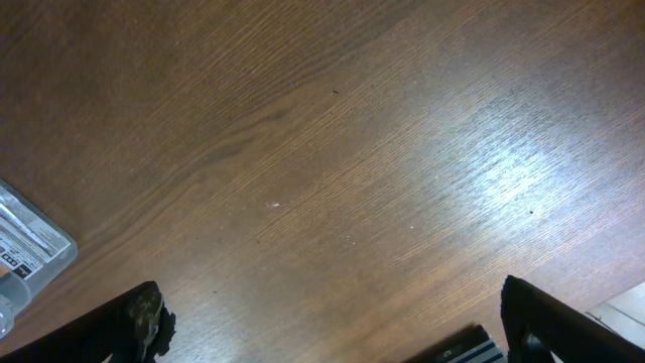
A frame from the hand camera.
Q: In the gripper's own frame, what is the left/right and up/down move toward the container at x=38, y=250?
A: left by 24.3 cm, then down by 10.0 cm
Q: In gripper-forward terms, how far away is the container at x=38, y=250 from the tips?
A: about 15.5 cm
